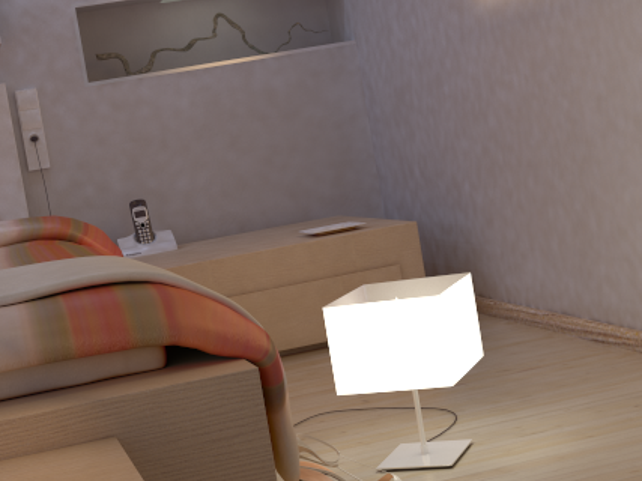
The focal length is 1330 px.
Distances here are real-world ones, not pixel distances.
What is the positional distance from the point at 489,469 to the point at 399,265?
165cm

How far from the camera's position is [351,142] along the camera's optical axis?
5.01m

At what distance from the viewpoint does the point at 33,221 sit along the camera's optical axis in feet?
12.0

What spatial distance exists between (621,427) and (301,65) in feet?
8.59

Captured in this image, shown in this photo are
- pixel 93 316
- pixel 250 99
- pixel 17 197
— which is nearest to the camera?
pixel 93 316

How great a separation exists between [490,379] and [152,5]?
246 cm

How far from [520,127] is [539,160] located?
0.13m

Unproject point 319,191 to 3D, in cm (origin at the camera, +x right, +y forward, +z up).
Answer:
(-1, 498, 18)

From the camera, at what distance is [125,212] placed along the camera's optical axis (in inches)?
188

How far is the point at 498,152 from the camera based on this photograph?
3920mm

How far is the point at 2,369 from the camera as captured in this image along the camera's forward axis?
71.7 inches

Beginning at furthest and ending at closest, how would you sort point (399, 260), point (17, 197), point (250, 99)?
point (250, 99) → point (17, 197) → point (399, 260)

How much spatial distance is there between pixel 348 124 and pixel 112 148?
2.92 ft

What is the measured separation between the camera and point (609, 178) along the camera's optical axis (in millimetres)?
3307

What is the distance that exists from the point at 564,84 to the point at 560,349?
0.67m

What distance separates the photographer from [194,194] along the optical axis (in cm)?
485

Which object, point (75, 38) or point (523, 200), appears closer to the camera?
point (523, 200)

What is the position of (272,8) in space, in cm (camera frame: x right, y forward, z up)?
(-19, 521, 91)

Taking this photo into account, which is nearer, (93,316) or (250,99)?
(93,316)

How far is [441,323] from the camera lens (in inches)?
95.5

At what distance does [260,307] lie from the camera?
156 inches

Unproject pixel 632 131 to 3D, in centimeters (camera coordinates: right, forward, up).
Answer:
(72, 316, 25)
